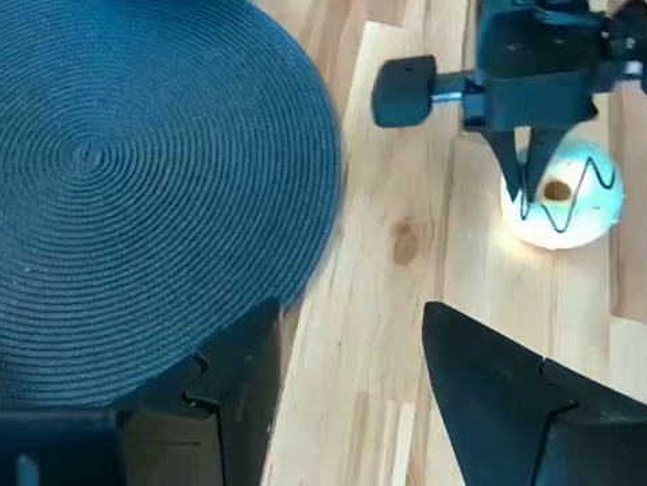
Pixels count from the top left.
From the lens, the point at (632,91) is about 38.9 cm away.
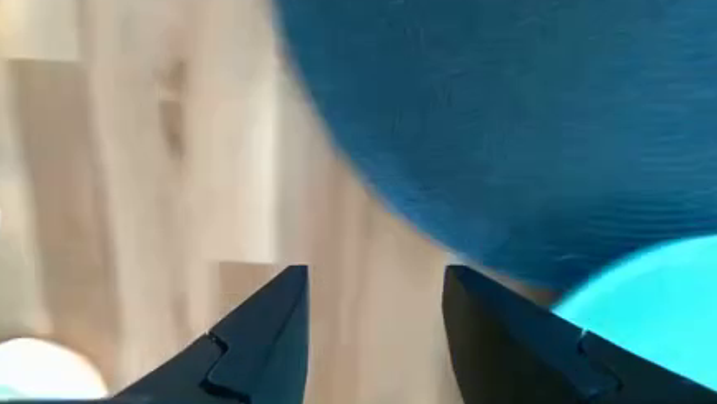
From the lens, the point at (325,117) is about 25.9 cm away.
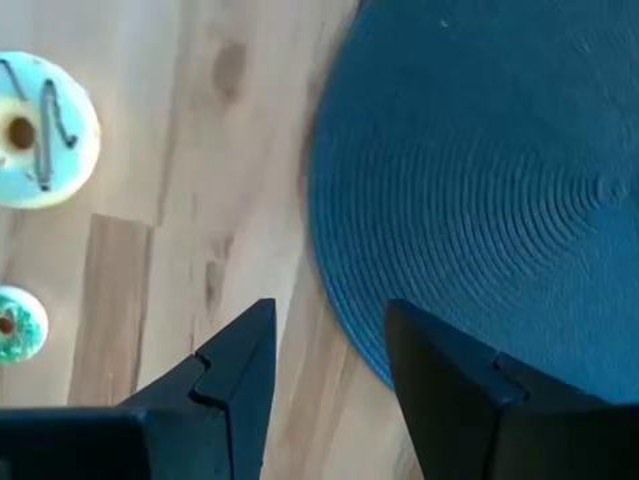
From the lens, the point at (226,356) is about 7.2 cm away.
